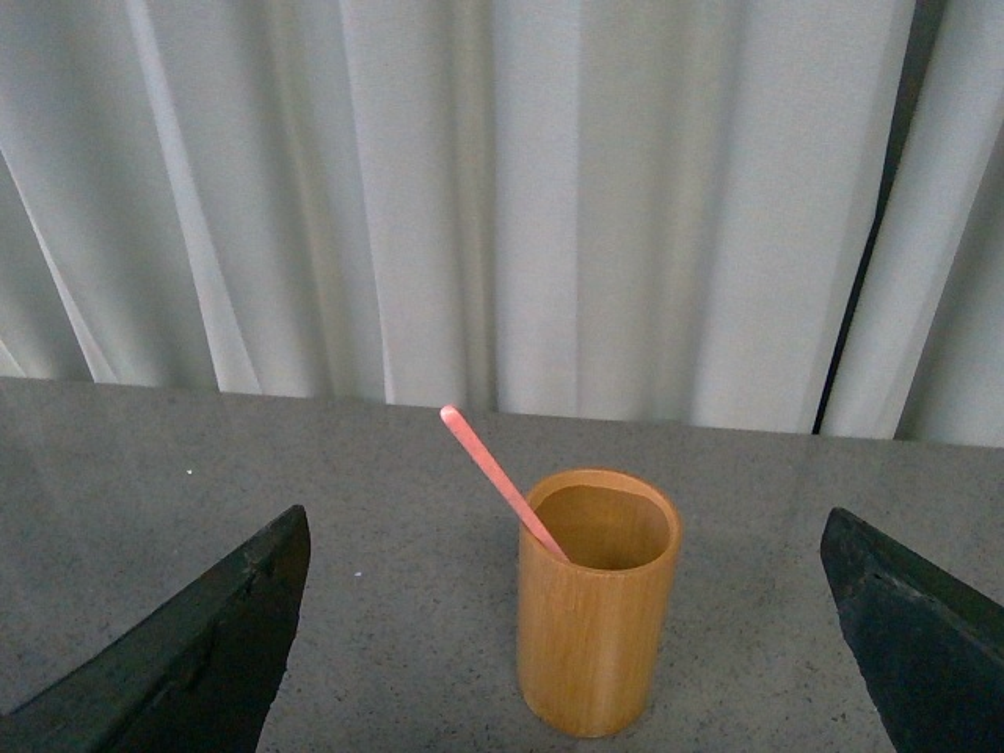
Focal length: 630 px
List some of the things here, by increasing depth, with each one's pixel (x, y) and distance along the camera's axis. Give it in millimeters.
- pink straw: [452, 418], 254 mm
- orange cup: [590, 626], 302 mm
- white curtain: [637, 209], 527 mm

